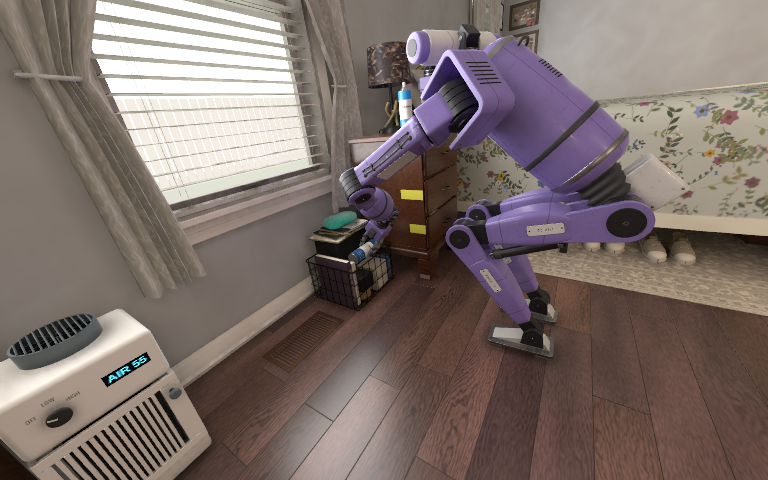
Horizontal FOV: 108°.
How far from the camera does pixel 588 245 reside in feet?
5.06

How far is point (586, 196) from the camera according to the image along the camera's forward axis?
29.75 inches

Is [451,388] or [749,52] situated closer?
[451,388]

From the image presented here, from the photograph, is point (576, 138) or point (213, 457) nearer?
point (576, 138)

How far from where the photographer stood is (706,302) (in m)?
1.09

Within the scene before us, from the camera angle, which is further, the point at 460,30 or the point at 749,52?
the point at 749,52

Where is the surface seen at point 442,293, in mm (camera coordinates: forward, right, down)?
(1341, 280, 256)

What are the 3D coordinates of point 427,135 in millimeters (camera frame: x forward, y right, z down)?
(731, 114, -273)

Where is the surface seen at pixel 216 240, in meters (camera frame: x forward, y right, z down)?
(1.042, -0.623, 0.002)

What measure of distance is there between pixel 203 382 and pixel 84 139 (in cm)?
82.9

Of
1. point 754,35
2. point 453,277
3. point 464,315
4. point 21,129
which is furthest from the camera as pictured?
point 754,35

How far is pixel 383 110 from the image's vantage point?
180.9cm

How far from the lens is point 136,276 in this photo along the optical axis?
2.691 feet

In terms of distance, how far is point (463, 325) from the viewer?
1128mm

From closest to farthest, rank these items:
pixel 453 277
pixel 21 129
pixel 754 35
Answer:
pixel 21 129
pixel 453 277
pixel 754 35

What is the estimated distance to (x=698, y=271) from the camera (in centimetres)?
127.3

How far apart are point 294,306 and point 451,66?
117.9 centimetres

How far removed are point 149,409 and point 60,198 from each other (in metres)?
0.57

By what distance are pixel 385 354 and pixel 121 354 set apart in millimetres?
737

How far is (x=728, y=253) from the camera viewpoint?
4.518ft

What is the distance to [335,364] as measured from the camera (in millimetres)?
1017

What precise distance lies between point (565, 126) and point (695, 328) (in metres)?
0.93

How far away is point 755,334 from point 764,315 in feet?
0.46
